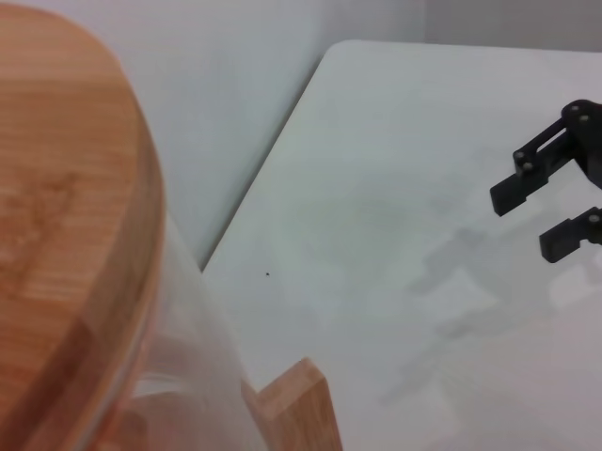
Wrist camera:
Input: Need the camera-distance difference: the spot at pixel (444, 63) minus the spot at pixel (118, 149). Give it in millimeters.
Output: 513 mm
Input: Give the depth of the spot at pixel (32, 381) relative to the camera. Give it in millimeters.
Output: 68 mm
Input: How far away from the viewer does the spot at pixel (468, 31) sit in millimeters?
Output: 1027 mm
Input: Length of the straight line joining the spot at pixel (563, 39) and the spot at pixel (444, 63) in millimeters?
Output: 462 mm
Input: How much distance separates the camera from the spot at pixel (84, 233) in millimeters?
Output: 81 mm
Input: How distant is the spot at pixel (468, 31) from the spot at pixel (118, 149) in millimeters?
Output: 1051 mm
